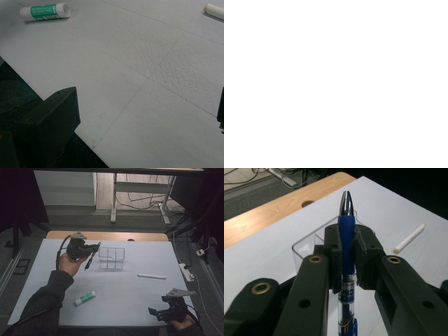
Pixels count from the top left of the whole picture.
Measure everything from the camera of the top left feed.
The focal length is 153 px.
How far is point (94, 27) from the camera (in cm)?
26.5
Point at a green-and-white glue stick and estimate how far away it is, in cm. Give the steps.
Position in the image: (45, 11)
Edges: (20, 15), (70, 9)
Span in the image = √((70 − 20)² + (15 − 9)²) = 50 px
Real span ≈ 10.0 cm
Depth = focal length × real span / span in the image = 153 × 10.0 / 50 = 30.6 cm
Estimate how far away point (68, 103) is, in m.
0.084
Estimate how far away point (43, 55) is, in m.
0.259
